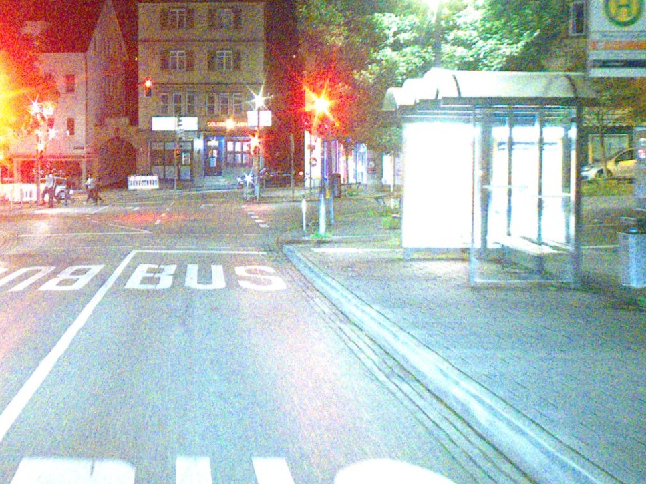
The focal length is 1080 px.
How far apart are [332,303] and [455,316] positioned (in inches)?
112

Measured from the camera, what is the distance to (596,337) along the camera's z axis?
9701 mm

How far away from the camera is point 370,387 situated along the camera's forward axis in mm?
8085

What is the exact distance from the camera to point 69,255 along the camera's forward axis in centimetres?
2065

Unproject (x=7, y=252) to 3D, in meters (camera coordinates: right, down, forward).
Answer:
(-6.63, 0.22, 22.17)

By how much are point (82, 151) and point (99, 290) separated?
65.8 metres

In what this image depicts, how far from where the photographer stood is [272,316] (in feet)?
39.4

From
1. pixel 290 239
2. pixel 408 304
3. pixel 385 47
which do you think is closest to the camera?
pixel 408 304

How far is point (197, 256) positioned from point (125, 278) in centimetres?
476

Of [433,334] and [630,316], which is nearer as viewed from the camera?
[433,334]

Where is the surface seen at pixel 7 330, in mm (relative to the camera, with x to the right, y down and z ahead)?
(-3147, 852, 10575)

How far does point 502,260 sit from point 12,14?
3884 cm

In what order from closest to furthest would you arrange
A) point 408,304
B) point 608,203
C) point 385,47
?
point 408,304
point 385,47
point 608,203

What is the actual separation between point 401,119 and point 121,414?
1217 centimetres

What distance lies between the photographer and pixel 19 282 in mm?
15538

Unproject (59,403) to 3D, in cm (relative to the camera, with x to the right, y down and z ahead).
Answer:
(-175, 103, 709)

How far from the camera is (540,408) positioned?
6651 mm

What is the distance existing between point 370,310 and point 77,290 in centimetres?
466

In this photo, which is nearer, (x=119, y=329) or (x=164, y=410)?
(x=164, y=410)

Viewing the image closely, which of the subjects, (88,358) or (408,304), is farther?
(408,304)

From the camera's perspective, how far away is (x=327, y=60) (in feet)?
75.4

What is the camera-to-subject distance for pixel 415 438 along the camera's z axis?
654 centimetres

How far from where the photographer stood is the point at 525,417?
254 inches
